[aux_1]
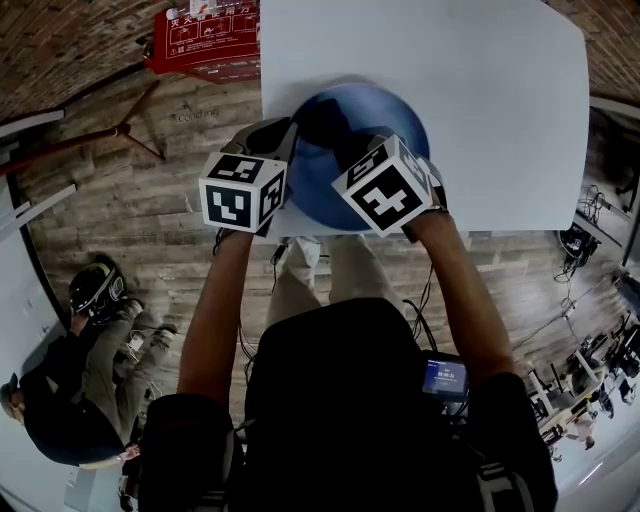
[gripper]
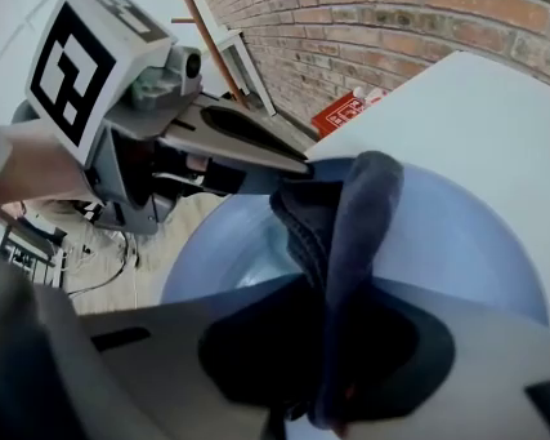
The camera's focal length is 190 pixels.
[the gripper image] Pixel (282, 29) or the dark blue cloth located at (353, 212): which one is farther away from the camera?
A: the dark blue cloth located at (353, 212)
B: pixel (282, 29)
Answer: B
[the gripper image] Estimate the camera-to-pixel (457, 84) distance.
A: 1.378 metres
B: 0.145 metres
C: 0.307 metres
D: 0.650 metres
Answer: B
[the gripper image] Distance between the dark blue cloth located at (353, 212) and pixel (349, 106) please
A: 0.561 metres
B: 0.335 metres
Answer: A
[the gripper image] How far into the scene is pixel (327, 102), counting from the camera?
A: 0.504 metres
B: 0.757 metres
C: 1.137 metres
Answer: B
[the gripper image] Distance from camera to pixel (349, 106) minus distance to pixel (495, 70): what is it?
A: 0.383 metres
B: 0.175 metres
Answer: A
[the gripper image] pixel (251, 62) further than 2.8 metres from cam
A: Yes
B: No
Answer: B
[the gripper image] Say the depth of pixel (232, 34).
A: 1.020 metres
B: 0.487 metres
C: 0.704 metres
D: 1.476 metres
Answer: A
